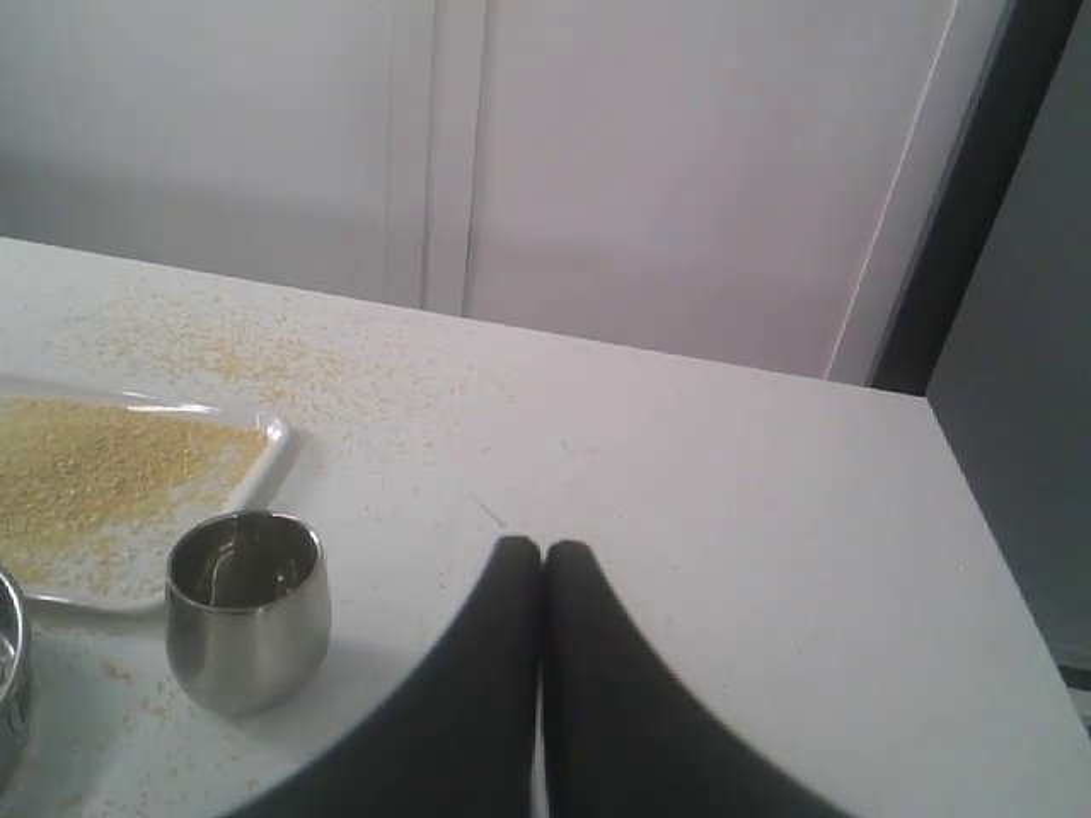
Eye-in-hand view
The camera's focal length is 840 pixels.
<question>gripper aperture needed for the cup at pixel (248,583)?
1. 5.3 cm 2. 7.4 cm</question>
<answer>2</answer>
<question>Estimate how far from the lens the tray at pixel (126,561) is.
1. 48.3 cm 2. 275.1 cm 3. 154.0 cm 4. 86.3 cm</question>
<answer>1</answer>
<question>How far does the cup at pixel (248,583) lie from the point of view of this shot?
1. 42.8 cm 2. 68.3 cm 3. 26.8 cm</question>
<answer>1</answer>
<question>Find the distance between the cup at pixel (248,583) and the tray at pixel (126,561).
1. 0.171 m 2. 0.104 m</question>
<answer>2</answer>
